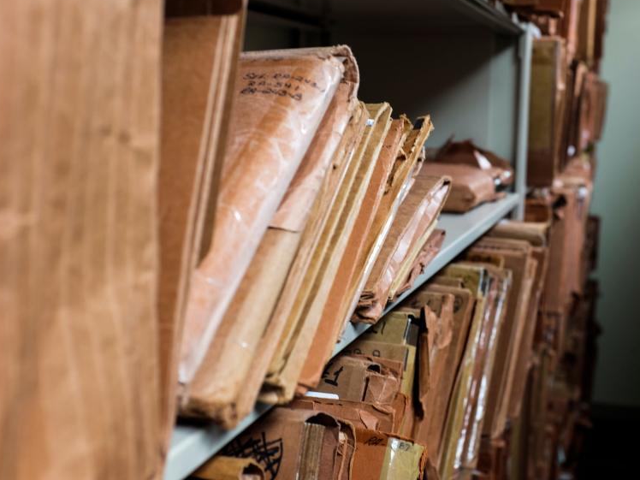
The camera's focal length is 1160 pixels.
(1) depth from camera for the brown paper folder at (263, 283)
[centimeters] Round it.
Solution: Approximately 100 cm
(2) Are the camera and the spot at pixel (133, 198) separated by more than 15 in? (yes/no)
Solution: Yes
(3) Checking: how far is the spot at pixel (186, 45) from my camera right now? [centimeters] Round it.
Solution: Approximately 88 cm
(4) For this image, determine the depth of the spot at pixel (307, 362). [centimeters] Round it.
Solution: Approximately 107 cm
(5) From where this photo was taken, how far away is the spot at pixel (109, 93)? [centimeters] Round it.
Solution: Approximately 75 cm
